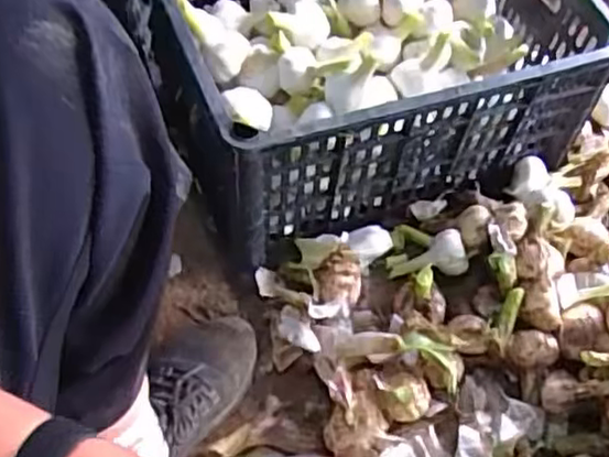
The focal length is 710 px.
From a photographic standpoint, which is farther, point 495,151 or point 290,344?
point 495,151

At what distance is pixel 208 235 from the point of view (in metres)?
0.815

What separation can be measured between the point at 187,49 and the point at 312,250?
0.251 metres

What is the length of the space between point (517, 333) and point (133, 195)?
0.445 metres

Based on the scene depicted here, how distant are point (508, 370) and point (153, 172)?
0.456 metres

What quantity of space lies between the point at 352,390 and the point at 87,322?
1.027ft

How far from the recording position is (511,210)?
2.497 ft

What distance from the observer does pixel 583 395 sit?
0.697 m

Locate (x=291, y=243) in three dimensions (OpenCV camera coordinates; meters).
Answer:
(-0.012, 0.018, 0.786)

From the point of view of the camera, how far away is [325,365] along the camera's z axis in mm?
736

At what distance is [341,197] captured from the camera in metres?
0.752

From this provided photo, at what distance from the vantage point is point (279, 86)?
748 millimetres

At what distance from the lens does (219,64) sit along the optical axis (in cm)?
72.7

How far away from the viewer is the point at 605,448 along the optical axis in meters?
0.668

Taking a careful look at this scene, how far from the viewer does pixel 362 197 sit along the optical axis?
773 mm

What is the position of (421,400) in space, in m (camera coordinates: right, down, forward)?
(0.119, 0.173, 0.701)

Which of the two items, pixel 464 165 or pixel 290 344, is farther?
pixel 464 165

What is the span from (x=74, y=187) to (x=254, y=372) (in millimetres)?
366

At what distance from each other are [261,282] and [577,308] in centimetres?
34.1

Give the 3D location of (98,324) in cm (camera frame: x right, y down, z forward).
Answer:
(-13.0, 6.2, 46.6)
